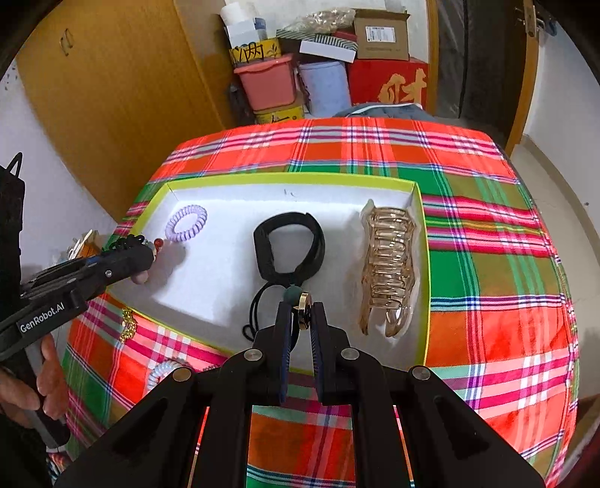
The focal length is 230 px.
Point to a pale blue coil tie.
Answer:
(161, 374)

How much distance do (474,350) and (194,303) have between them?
0.731 feet

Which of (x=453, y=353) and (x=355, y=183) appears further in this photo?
(x=355, y=183)

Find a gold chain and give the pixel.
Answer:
(128, 323)

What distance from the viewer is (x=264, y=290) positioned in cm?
17.3

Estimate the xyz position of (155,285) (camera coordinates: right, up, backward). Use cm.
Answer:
(-14.3, -3.3, -19.7)

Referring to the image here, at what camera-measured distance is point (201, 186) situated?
0.770 ft

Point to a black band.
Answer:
[289, 250]

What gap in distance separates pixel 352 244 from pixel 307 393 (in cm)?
11.7

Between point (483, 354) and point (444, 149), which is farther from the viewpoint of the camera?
point (444, 149)

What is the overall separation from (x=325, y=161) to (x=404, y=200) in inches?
4.36

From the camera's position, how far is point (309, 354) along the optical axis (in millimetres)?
142

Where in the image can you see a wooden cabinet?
[124, 94]

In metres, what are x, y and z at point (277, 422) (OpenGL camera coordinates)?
(-0.014, -0.110, -0.120)

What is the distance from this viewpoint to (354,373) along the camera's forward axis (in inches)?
2.75

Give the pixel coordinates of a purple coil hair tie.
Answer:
[186,222]

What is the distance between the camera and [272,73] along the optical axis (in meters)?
0.658

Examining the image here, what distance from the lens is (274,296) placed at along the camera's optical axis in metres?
0.170

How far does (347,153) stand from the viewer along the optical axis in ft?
0.833

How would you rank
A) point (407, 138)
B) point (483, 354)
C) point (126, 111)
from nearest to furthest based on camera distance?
point (483, 354)
point (407, 138)
point (126, 111)

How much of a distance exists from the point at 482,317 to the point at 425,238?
0.259 ft

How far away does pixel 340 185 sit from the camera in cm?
19.3
